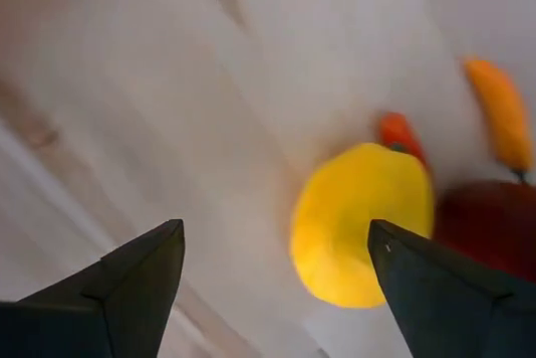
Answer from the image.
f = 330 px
the dark red round fruit @ (510, 232) sideways correction: right by 89mm
the yellow oval fruit @ (359, 237) vertical offset from gripper line, end-effector frame: down by 11mm
end effector approach distance the dark red round fruit @ (510, 232): 12mm
the yellow oval fruit @ (359, 237) L-R distance from jaws: right by 34mm
TCP approach offset of the yellow oval fruit @ (359, 237): 19mm
